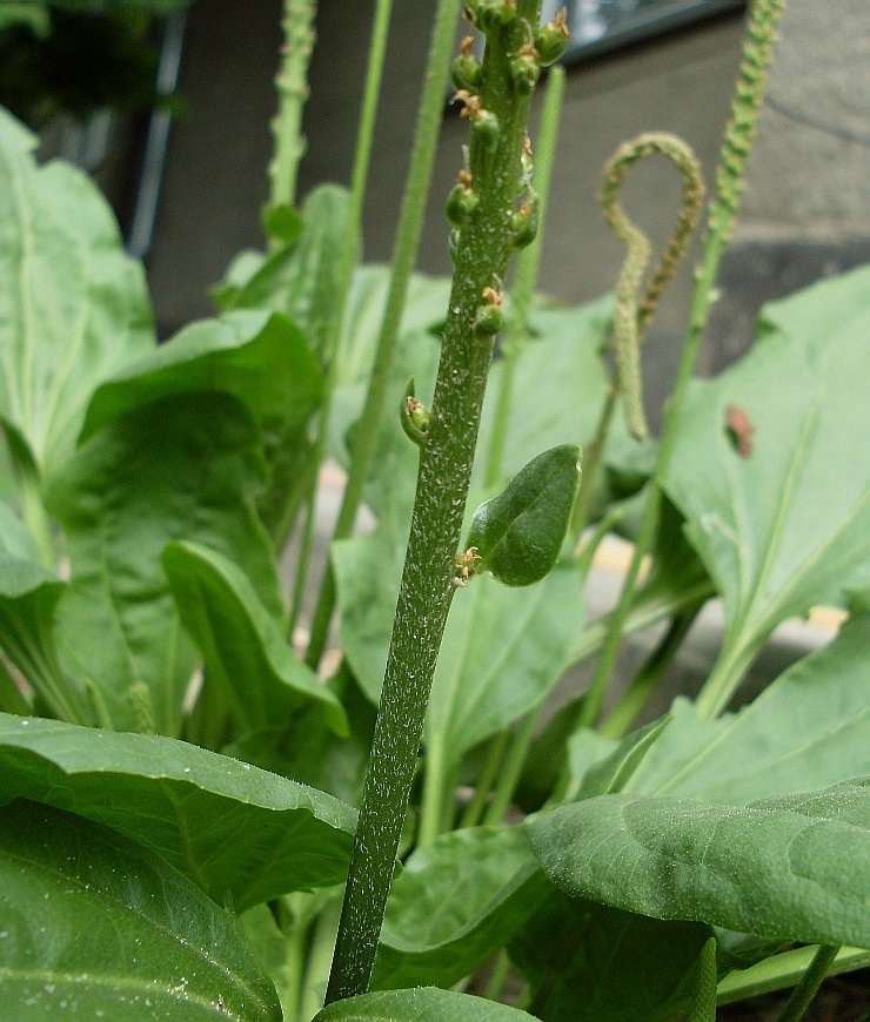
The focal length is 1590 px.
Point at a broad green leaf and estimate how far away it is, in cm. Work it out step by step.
Pixel: (481, 614)
Endpoints: (446, 752), (541, 315)
Size in the image = sqrt((541 - 446)^2 + (752 - 315)^2) = 447 px
Real size ≈ 5.1 cm
Depth = focal length * real size / size in the image = 1590 * 5.1 / 447 = 18.1 cm
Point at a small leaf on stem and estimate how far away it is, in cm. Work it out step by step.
Pixel: (527, 519)
Endpoints: (493, 575), (574, 444)
Size in the image = sqrt((574 - 493)^2 + (575 - 444)^2) = 154 px
Real size ≈ 1.1 cm
Depth = focal length * real size / size in the image = 1590 * 1.1 / 154 = 11.4 cm
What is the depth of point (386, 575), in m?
0.179
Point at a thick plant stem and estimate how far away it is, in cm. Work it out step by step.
Pixel: (440, 501)
Endpoints: (348, 994), (524, 0)
Size in the image = sqrt((524 - 348)^2 + (994 - 0)^2) = 1009 px
Real size ≈ 7.1 cm
Depth = focal length * real size / size in the image = 1590 * 7.1 / 1009 = 11.2 cm
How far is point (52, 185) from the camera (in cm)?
22.0
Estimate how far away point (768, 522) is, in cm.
19.8
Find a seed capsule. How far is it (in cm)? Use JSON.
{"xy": [414, 416], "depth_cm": 10.9}
